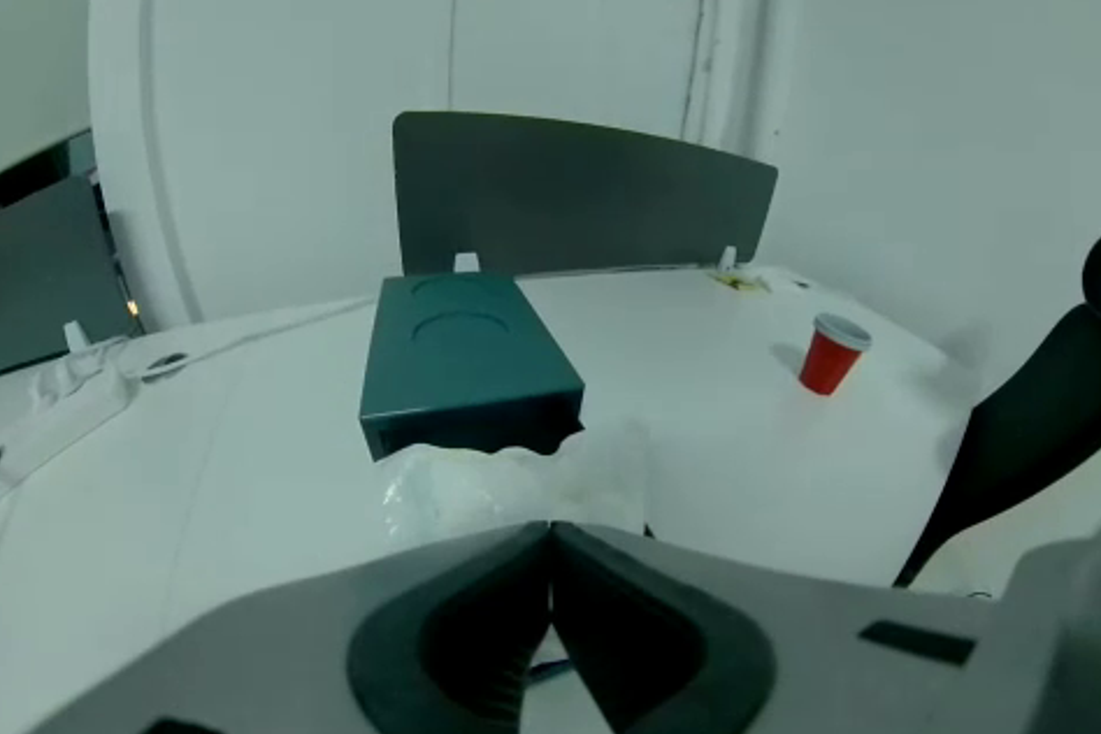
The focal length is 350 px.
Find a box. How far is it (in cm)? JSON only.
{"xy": [465, 365], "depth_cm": 25.4}
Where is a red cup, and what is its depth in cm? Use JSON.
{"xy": [837, 344], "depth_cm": 34.1}
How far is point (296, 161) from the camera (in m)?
0.418
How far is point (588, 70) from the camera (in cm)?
53.6
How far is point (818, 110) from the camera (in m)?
0.684
